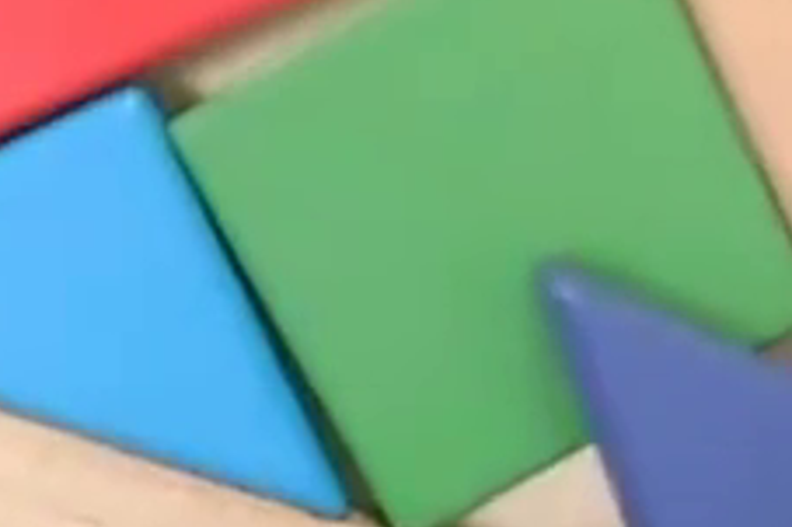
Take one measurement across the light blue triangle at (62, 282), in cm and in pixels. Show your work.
Real size ~ 2.5 cm
Edges: (21, 412), (125, 90)
Apparent size = sqrt((125 - 21)**2 + (412 - 90)**2) = 338 px
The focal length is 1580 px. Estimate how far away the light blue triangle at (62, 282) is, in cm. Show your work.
Depth = focal length * real size / apparent size = 1580 * 2.5 / 338 = 11.7 cm
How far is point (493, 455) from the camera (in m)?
0.121
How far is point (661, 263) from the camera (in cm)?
11.8
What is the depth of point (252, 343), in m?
0.117
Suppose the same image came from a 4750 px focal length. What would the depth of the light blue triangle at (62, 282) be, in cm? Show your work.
Depth = focal length * real size / apparent size = 4750 * 2.5 / 338 = 35.1 cm
